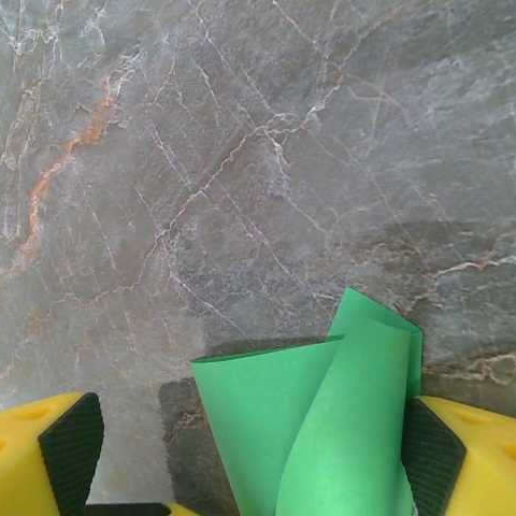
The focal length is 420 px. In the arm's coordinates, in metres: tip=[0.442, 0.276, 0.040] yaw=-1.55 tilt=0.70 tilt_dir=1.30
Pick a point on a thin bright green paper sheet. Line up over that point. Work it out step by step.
Thin bright green paper sheet: pixel (305, 419)
Spot straight below the gripper: (297, 378)
Error right in the picture ≈ 0.006 m
Error up in the picture ≈ -0.006 m
Picture right, in the arm's axes = (cos(yaw), sin(yaw)) = (cos(-1.55), sin(-1.55)) = (0.021, -1.000)
Picture up, in the arm's axes = (-sin(yaw), cos(yaw)) = (1.000, 0.021)
Move = error right · picture right + error up · picture up = 0.006 · (0.021, -1.000) + (-0.006) · (1.000, 0.021) = (-0.006, -0.006) m
New position = tip + move = (0.442, 0.276) + (-0.006, -0.006) = (0.436, 0.270) m
Distance to move = √((-0.006)² + (-0.006)²) = 0.008 m
Lined up already (within 0.02 m)? 0.008 < 0.02, so yes
